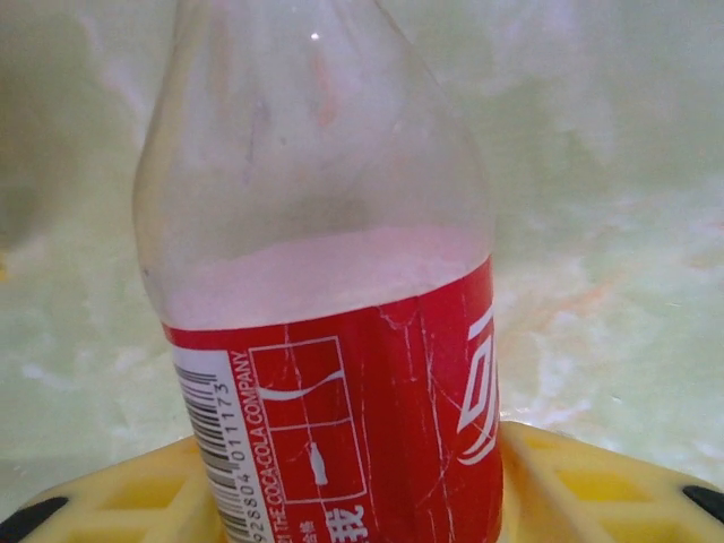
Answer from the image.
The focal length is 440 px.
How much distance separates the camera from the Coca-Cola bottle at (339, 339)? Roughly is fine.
about 0.06 m
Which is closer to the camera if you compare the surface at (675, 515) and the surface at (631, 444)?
the surface at (675, 515)
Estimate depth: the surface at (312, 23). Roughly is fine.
about 0.12 m
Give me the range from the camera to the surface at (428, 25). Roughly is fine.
about 0.12 m
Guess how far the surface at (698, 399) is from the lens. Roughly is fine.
about 0.14 m
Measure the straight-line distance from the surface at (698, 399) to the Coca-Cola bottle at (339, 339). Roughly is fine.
about 0.14 m
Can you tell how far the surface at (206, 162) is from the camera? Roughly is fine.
about 0.12 m
